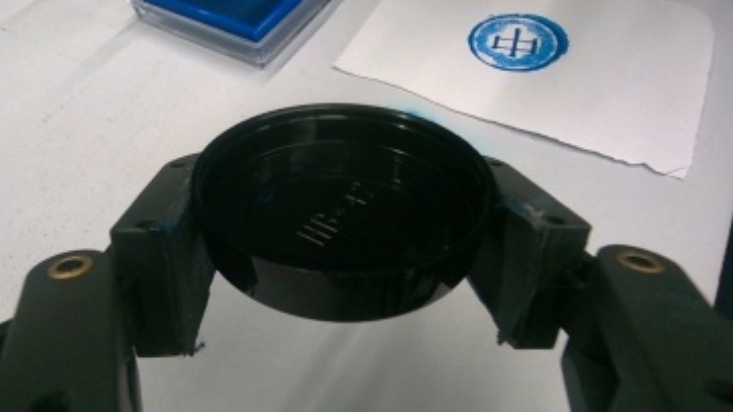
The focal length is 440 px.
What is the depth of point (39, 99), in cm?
21.3
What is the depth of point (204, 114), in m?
0.197
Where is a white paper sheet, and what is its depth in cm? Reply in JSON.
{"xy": [612, 99], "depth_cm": 17.8}
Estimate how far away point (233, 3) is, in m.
0.215
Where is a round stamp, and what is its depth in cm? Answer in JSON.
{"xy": [517, 41], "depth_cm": 20.1}
